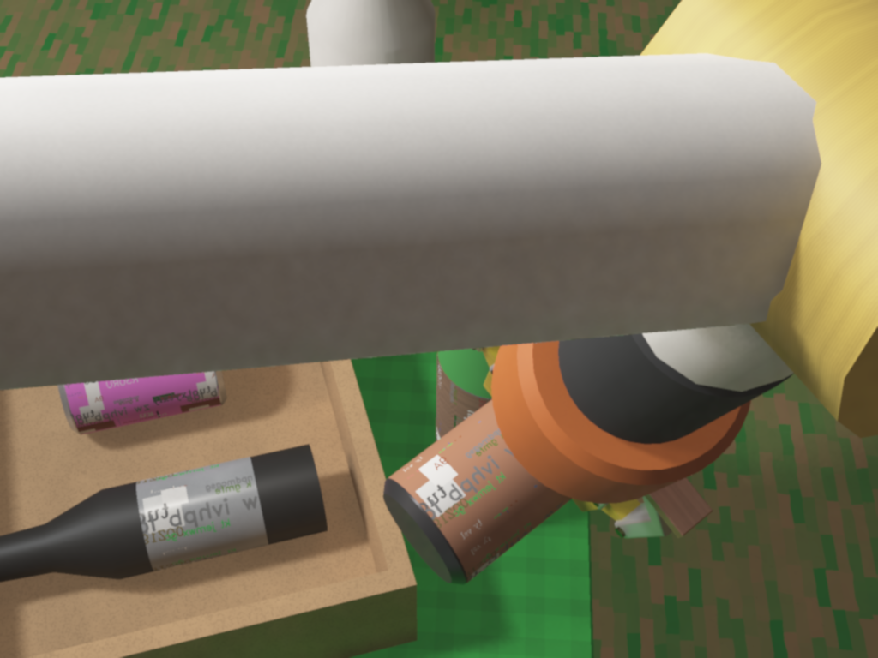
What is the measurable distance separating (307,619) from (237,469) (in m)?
0.121

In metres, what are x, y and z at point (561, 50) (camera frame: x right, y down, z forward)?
(0.244, -0.557, 2.381)

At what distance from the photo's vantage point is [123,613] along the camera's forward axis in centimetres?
77.7

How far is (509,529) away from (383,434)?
406 millimetres

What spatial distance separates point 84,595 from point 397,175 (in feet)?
2.189

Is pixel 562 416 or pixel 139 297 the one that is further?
pixel 562 416

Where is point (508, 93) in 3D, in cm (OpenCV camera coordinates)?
(1.2, -4.0, 20.1)

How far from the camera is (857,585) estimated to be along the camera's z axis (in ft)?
5.319

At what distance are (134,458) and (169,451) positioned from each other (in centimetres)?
2.5

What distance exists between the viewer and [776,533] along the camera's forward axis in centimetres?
167.2

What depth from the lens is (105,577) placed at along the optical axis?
2.527ft

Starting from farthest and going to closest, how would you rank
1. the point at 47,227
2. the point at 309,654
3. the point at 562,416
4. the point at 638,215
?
the point at 309,654, the point at 562,416, the point at 638,215, the point at 47,227

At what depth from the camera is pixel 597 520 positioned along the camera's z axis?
168.3 cm

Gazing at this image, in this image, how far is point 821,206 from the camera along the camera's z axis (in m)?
0.204

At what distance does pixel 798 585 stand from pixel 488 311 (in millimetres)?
1539

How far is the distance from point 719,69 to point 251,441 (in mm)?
690

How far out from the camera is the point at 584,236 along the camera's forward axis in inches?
7.78

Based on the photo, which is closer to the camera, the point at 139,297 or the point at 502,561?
the point at 139,297

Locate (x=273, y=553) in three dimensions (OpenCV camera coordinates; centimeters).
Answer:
(-11.2, 15.2, 80.6)

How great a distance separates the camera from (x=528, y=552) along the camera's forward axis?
0.812m

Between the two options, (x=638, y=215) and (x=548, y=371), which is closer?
(x=638, y=215)

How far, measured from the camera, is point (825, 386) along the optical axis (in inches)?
8.43

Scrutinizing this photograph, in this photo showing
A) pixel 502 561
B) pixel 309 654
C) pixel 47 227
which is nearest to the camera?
pixel 47 227
